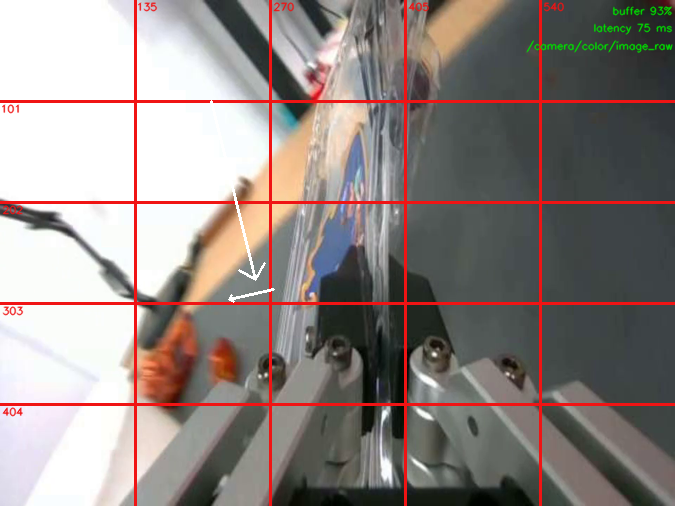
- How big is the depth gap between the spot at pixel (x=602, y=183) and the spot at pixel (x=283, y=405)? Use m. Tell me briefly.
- Around 0.108 metres deeper.
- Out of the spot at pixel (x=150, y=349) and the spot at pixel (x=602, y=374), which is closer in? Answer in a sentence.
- The spot at pixel (x=602, y=374) is closer.
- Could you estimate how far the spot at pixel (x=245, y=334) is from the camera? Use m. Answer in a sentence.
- Its depth is about 0.410 metres.
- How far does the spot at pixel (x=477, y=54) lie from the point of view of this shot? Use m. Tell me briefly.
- 0.318 metres.
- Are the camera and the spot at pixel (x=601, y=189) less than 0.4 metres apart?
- yes
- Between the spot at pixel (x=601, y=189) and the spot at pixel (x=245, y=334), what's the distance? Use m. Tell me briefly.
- Just about 0.356 metres.
